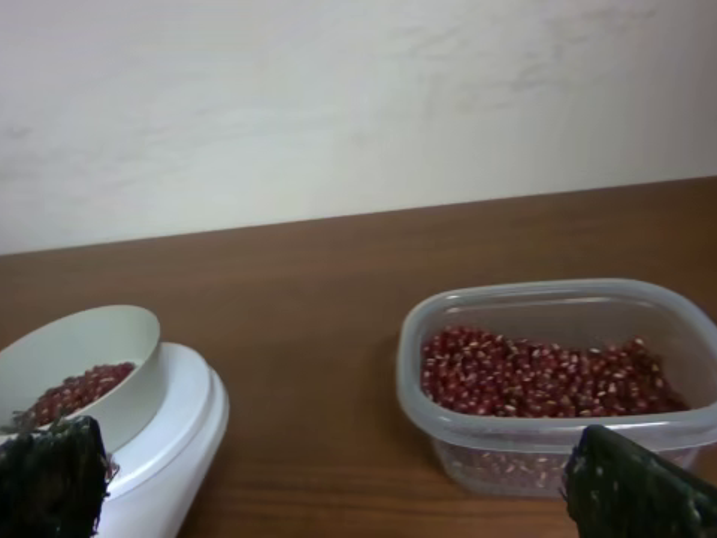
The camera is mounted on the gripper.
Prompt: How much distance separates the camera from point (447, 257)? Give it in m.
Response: 0.504

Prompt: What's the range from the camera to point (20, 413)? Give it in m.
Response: 0.308

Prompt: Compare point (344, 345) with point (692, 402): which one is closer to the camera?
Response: point (692, 402)

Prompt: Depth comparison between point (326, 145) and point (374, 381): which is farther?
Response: point (326, 145)

